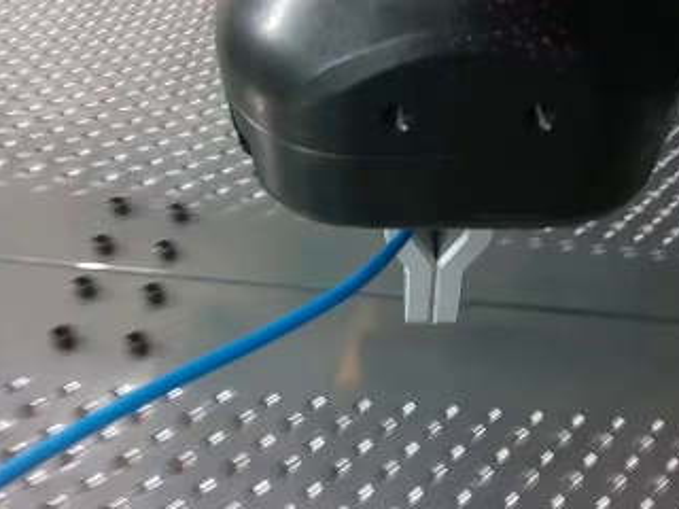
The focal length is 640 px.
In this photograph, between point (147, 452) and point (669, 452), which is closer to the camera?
point (147, 452)

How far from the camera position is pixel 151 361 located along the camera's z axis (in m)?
0.28

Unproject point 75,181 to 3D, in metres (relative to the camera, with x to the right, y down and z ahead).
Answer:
(-0.144, -0.040, 0.366)

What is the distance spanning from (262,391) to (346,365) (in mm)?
40

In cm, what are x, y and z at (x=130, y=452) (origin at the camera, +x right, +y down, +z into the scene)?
(-7.9, 7.6, 25.1)

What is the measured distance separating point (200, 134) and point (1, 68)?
141 mm

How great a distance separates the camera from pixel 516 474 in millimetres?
263

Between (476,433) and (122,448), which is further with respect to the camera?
(476,433)

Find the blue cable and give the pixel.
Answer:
(194, 370)

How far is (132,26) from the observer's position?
0.51m

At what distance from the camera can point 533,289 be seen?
34.9 centimetres

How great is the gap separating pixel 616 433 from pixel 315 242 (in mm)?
179

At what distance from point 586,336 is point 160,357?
21.1 cm

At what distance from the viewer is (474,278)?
13.76 inches

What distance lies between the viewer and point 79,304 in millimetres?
302

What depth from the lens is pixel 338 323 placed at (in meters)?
0.31

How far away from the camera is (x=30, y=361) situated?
276 millimetres
